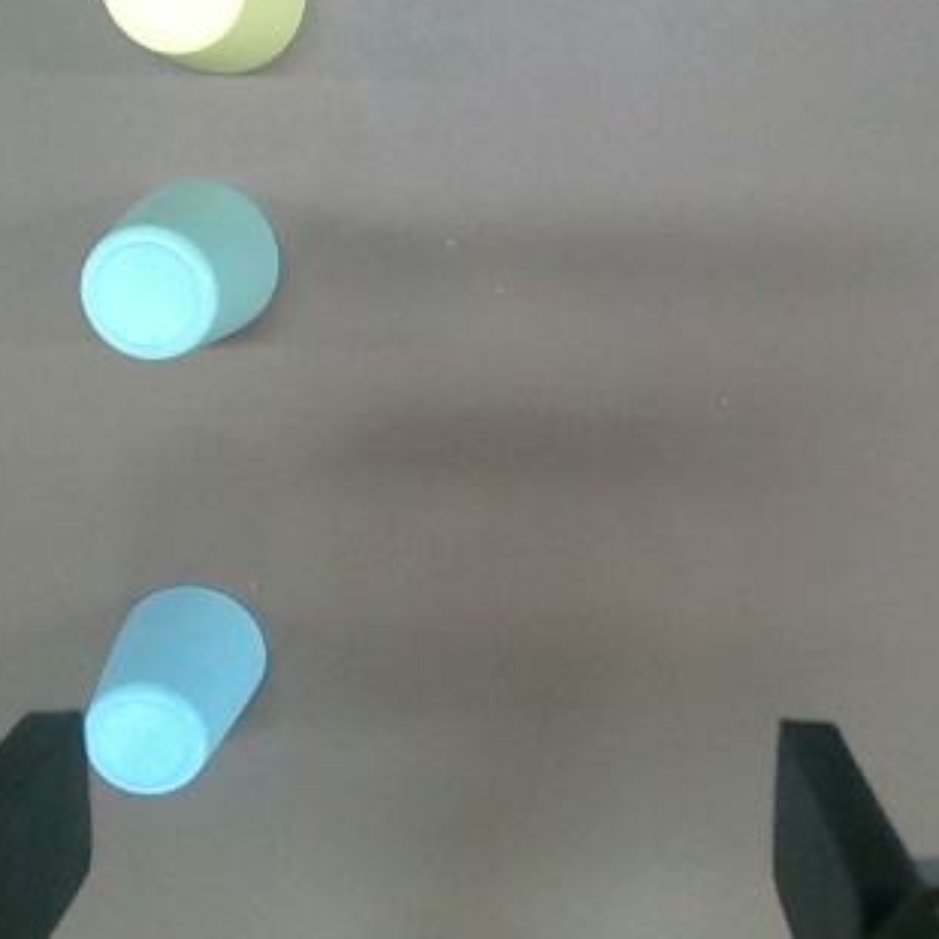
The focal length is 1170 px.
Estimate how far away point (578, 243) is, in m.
0.554
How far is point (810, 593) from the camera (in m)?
0.599
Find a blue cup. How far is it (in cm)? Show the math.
Position in the image: (188, 656)
Edges: (124, 789), (221, 594)
Size in the image = √((221 - 124)² + (789 - 594)²) = 218 px
Real size ≈ 10.2 cm
Distance = focal length · real size / size in the image = 1170 · 10.2 / 218 = 54.7 cm
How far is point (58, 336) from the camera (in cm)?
56.4
